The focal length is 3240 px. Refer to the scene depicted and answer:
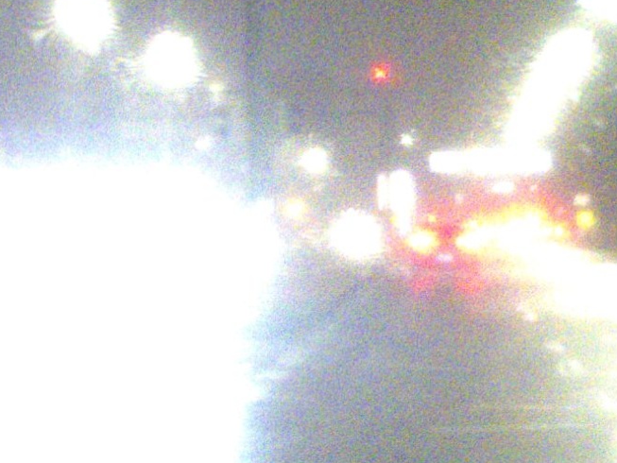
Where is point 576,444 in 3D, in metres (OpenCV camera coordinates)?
(1.80, 1.43, 21.77)

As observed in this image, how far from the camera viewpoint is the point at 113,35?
4215cm

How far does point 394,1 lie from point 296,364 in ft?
16.0

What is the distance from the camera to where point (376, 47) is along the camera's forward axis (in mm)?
42297

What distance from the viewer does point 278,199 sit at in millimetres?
42369

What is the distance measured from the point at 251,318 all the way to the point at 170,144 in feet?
8.17

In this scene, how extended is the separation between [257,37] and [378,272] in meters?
3.42

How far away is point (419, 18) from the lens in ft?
139

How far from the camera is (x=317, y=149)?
42.3 meters

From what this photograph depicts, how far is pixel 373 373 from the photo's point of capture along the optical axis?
1666 inches

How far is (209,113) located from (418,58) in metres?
2.81

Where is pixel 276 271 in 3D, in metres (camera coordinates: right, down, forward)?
(-0.42, 0.52, 42.34)

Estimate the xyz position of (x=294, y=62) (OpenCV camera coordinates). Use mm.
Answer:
(-187, -2177, 42296)

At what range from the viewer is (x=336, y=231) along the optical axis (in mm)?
42334

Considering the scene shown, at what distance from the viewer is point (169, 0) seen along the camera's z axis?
4208 cm

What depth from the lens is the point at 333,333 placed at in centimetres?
4235
